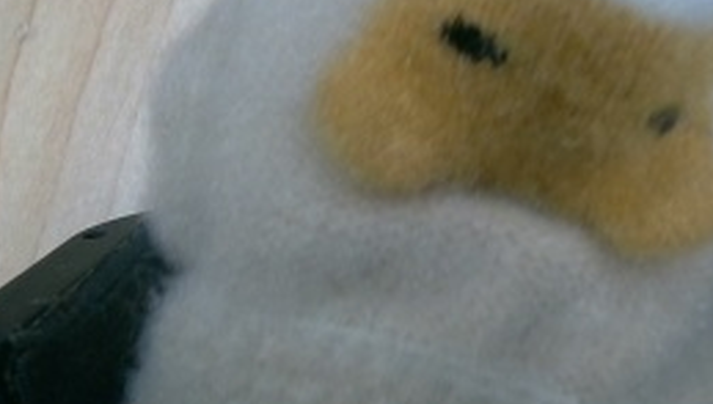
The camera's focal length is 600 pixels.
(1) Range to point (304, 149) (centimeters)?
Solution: 7.7
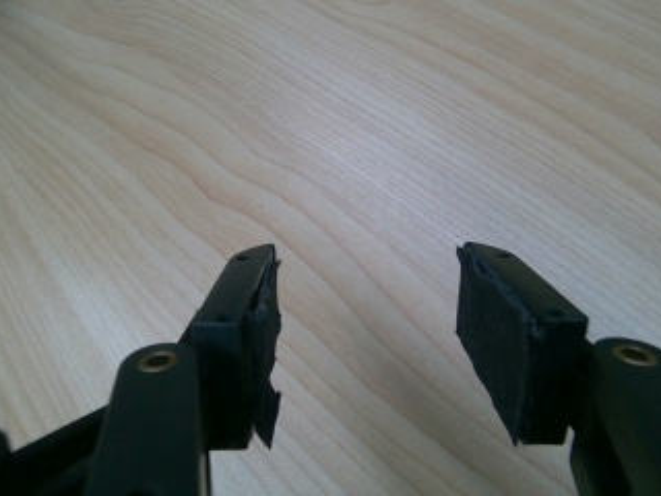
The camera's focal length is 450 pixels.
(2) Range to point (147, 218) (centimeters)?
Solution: 18.8
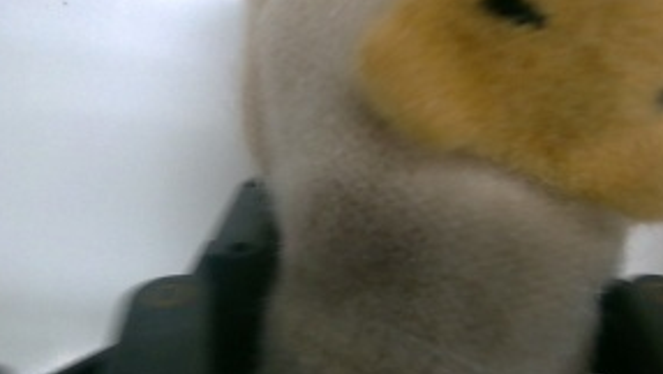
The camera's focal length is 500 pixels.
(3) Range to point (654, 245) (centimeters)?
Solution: 13.5
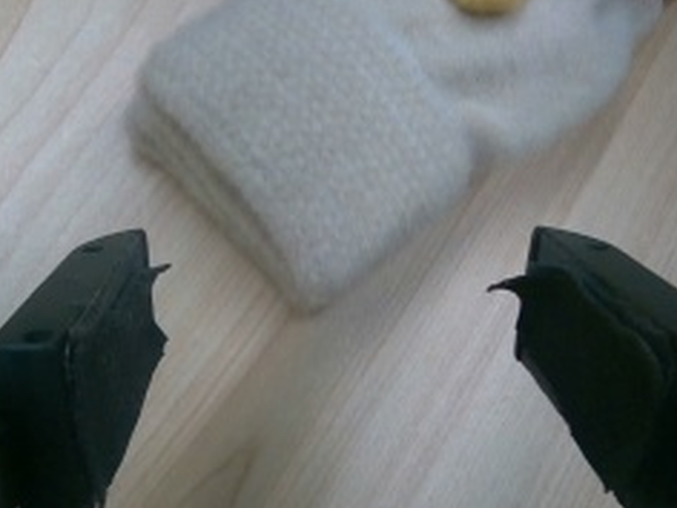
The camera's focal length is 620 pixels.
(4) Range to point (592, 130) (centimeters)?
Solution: 20.4
